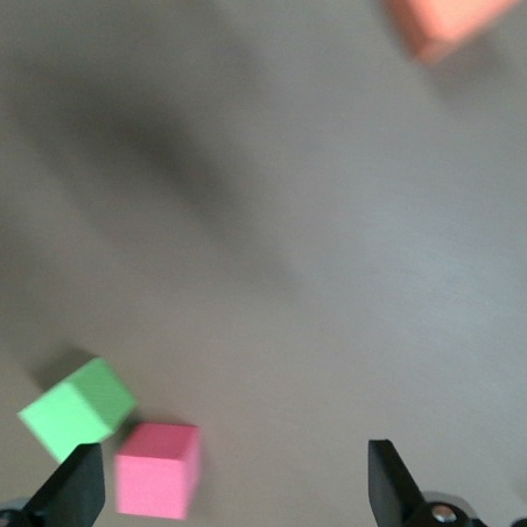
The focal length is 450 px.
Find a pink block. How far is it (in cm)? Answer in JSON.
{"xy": [159, 465], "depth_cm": 39.4}
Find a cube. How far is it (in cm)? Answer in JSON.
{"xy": [81, 410], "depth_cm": 38.7}
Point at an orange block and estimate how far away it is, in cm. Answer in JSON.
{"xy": [435, 26], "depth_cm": 31.6}
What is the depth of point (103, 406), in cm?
40.0
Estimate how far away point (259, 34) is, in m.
0.375
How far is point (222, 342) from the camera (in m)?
0.427
